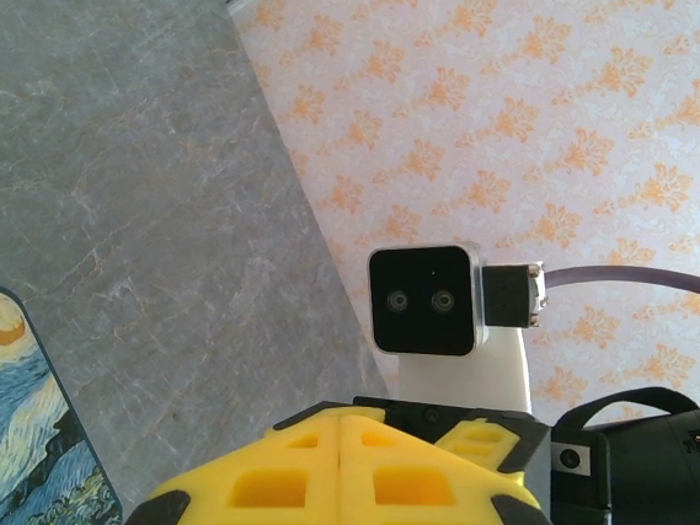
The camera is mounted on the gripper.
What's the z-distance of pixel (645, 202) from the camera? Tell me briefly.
In camera coordinates, pixel (645, 202) has a depth of 0.580 m.
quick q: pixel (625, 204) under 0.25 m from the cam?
nope
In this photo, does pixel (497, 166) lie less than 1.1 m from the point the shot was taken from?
yep
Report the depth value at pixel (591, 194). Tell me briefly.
The camera is separated from pixel (591, 194) by 0.599 m.
